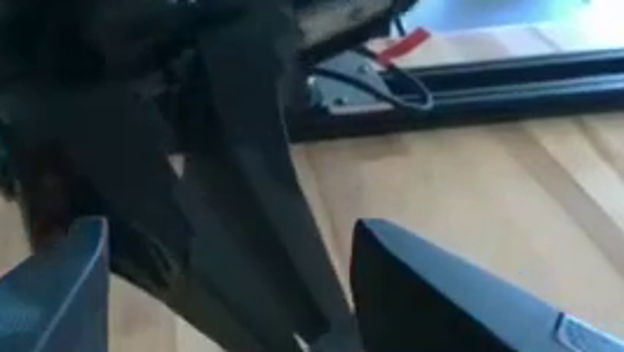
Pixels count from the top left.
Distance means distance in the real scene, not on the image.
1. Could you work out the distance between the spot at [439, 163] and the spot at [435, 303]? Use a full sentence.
The segment joining the spot at [439, 163] and the spot at [435, 303] has a length of 47.5 cm.
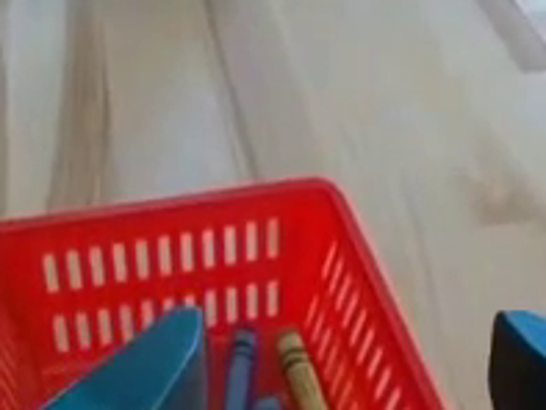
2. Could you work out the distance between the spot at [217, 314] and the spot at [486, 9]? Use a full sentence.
The segment joining the spot at [217, 314] and the spot at [486, 9] has a length of 25.8 cm.
